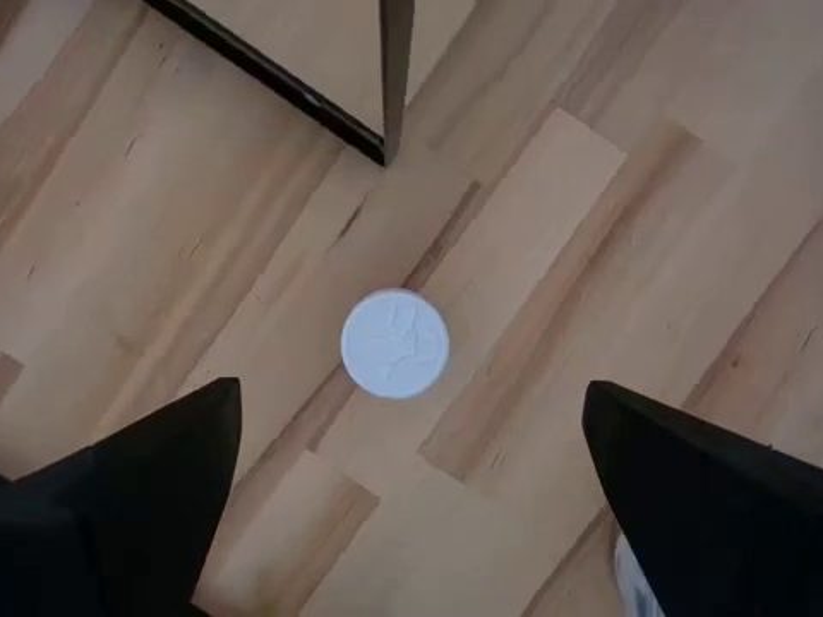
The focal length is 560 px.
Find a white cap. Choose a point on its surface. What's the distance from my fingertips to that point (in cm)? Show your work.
Where the fingertips would meet: pixel (425, 411), depth ≈ 11.0 cm
White cap: pixel (395, 340), depth ≈ 19.3 cm
Forward = object depth − fingertip depth = 19.3 − 11.0 = 8.3 cm
Right of the fingertips ≈ -0.3 cm
Down from the fingertips ≈ -1.0 cm
Straight-line distance = √(forward² + right² + down²) = √(8.3² + (-0.3)² + (-1.0)²) = 8.4 cm
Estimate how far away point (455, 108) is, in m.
0.263
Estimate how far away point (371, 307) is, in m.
0.194
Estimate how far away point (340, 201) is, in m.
0.267
